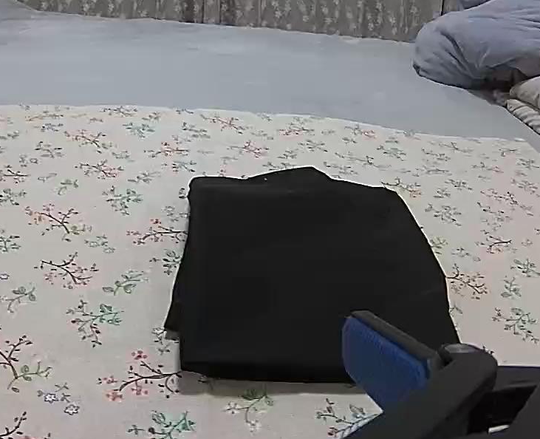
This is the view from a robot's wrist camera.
Q1. Please tell me the depth of the blue blanket near (532,21) as seen from the camera.
A) 2.199 m
B) 1.065 m
A1. B

Q2. Please report the distance between the lens and the black pants near (303,272).
A) 0.442 m
B) 0.294 m
A2. A

Q3. Which is the more faraway one, the point at (209,168) or the point at (465,406)?
A) the point at (209,168)
B) the point at (465,406)
A3. A

